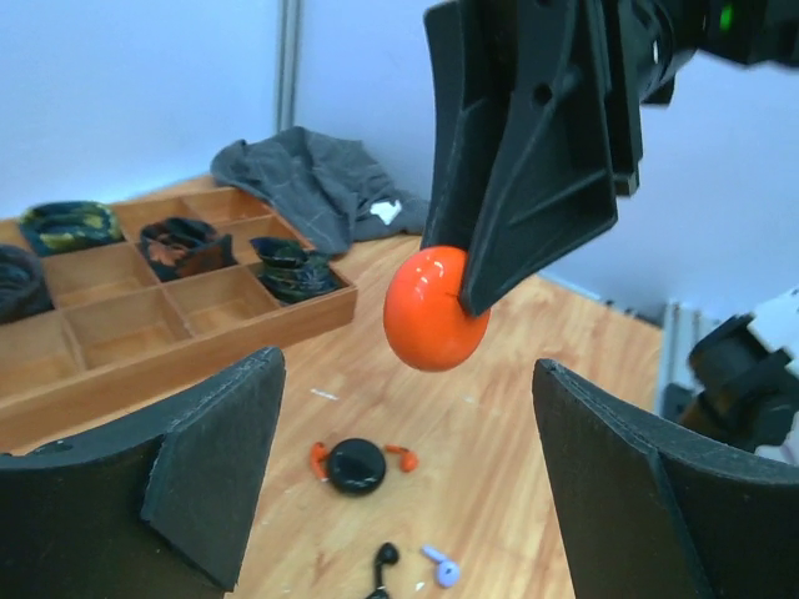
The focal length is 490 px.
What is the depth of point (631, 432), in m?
0.088
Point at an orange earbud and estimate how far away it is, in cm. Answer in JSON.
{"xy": [408, 461], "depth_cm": 41.1}
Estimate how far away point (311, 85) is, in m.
0.852
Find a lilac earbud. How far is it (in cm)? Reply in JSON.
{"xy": [447, 573], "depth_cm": 34.8}
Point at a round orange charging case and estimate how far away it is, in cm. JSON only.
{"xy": [431, 333], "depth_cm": 17.6}
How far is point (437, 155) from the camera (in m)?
0.207
